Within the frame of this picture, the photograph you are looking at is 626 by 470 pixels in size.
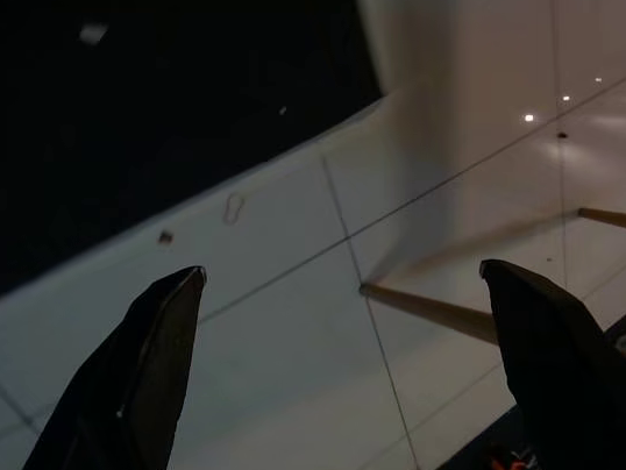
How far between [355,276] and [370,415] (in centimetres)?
29.1

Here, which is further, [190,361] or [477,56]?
[477,56]

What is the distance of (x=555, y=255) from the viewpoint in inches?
42.07

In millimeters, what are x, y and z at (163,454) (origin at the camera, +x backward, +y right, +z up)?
(-86, -27, -39)

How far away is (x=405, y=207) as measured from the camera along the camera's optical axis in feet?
2.776

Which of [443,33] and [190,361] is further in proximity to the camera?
[443,33]

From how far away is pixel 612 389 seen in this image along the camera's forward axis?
7.2cm

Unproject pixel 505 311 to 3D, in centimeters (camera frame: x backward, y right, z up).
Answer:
(-10.4, 4.2, -1.6)

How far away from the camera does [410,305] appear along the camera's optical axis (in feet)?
2.665

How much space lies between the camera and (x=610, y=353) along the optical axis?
7.8 centimetres

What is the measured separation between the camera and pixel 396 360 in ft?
3.060

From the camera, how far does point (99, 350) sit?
0.080 meters

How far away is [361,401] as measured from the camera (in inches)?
36.13

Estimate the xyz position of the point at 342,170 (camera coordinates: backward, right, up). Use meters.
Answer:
(-0.758, 0.048, 0.104)

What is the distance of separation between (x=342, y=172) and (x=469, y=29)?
13.41 inches

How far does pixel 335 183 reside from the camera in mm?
759

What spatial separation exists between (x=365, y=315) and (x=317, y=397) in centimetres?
17.2

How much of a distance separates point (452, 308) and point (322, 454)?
38.4 cm

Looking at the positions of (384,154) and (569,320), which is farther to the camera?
(384,154)

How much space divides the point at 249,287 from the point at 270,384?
0.193 metres

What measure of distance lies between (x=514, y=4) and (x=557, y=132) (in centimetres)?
29.3
